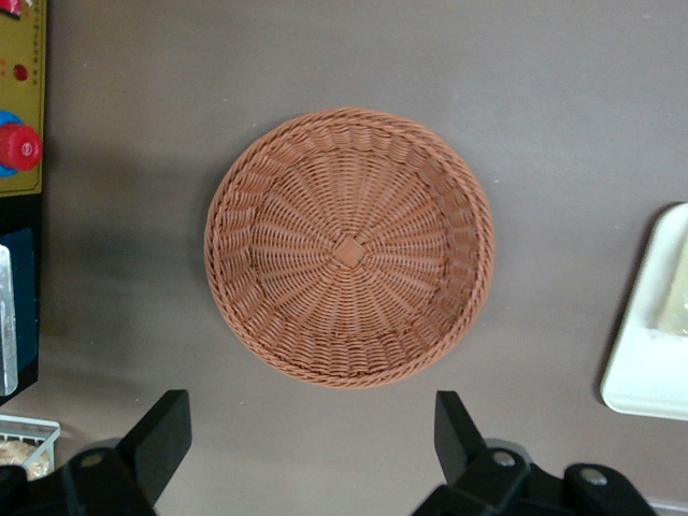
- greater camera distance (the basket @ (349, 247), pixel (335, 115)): The basket @ (349, 247).
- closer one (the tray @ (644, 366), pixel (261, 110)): Pixel (261, 110).
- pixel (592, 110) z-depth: 0.430 metres.
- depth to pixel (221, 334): 0.509 metres.
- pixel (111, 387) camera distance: 0.533 metres.
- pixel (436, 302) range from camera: 0.470 metres.
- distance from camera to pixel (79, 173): 0.457 metres.
